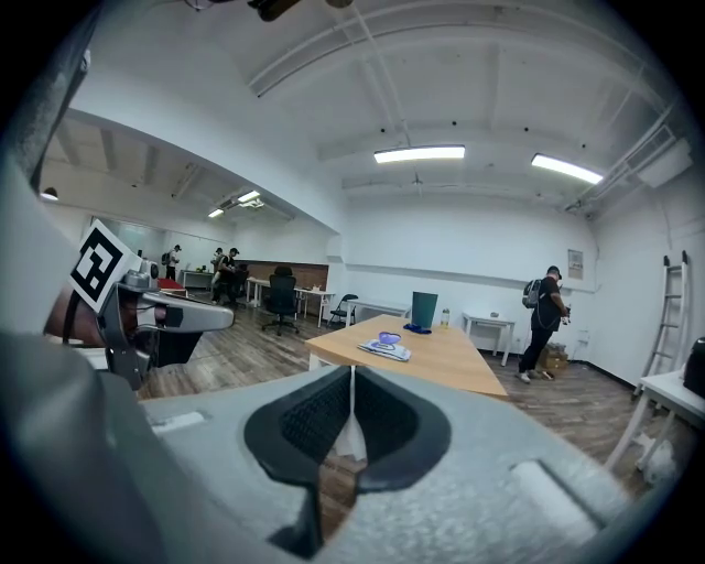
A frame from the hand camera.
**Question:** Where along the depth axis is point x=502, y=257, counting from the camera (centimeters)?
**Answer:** 248

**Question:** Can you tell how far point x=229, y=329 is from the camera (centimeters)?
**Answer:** 228

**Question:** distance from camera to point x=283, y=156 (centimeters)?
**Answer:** 191

